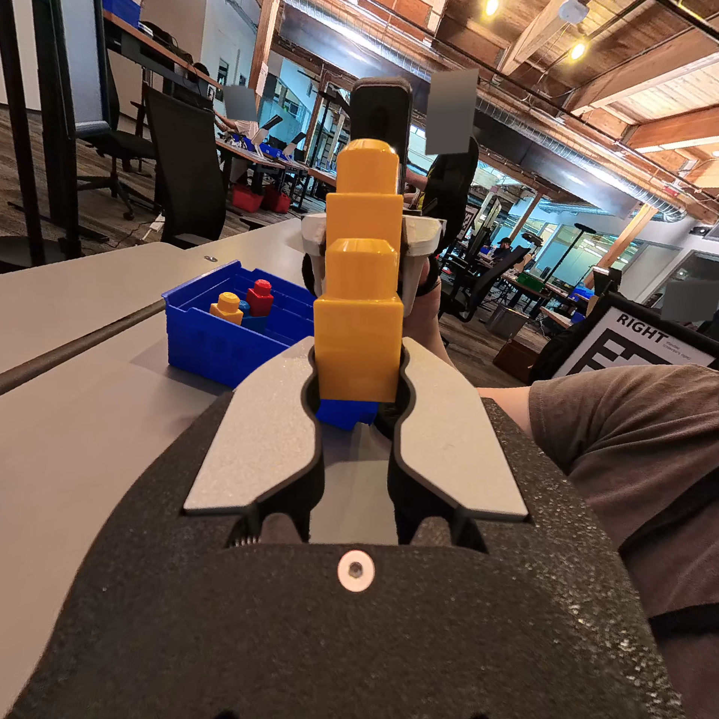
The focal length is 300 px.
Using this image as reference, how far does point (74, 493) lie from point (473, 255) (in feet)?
6.42

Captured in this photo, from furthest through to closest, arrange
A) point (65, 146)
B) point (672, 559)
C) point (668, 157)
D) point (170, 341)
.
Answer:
point (668, 157) → point (65, 146) → point (170, 341) → point (672, 559)

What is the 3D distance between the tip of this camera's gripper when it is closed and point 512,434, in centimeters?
8.1

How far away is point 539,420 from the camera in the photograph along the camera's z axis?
0.39 metres

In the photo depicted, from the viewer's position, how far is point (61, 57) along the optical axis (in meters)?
0.53

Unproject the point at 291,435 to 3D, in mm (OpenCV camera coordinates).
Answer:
(-18, 20, 79)

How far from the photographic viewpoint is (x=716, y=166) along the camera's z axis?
450.5 cm

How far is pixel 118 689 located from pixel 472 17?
20.738 ft

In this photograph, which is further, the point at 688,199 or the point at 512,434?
the point at 688,199

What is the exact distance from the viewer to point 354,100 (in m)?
0.21

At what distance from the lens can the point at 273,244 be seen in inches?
45.83

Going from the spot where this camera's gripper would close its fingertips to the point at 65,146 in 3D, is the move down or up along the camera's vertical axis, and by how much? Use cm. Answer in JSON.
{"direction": "up", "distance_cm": 46.2}

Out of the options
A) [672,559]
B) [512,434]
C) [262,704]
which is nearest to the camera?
[262,704]

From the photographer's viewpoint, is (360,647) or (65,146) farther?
(65,146)

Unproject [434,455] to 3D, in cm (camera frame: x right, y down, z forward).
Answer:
(1.8, 2.4, 7.5)

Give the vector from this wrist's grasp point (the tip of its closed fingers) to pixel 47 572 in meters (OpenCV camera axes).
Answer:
(-0.209, 0.152, 0.059)

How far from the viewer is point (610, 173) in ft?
15.93

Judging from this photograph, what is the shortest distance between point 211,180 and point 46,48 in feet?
4.11

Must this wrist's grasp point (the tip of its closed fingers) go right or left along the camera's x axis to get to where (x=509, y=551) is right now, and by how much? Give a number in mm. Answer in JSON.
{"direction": "right", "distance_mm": 29}

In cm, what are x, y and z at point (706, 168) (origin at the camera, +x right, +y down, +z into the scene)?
(533.6, -293.8, 464.4)

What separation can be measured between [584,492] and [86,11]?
1.19m

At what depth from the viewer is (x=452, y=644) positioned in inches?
1.65

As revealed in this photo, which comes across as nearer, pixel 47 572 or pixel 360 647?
pixel 360 647

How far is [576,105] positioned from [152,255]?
6.12 meters

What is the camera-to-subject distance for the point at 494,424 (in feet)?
0.28

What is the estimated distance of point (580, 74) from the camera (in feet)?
13.71

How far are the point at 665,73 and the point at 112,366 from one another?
529.8 centimetres
